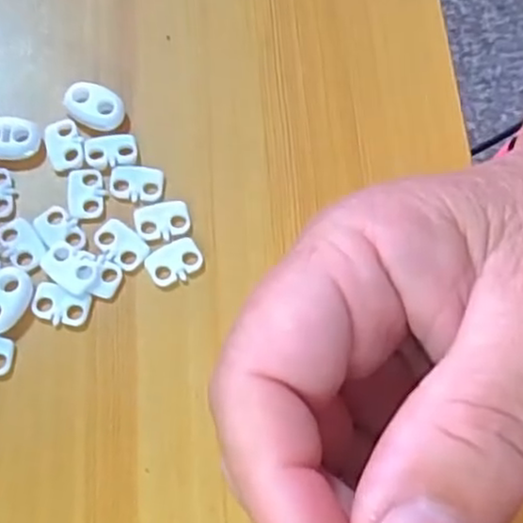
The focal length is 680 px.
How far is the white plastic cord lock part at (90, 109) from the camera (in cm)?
24.2
